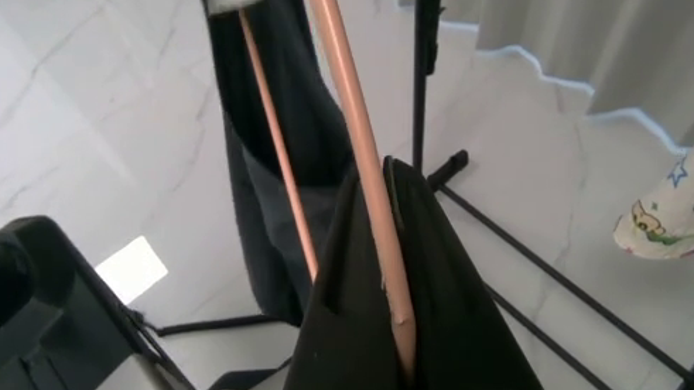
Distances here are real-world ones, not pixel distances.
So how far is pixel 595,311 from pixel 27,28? about 87.7 inches
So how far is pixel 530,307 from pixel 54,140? about 59.2 inches
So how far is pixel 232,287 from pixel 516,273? about 27.5 inches
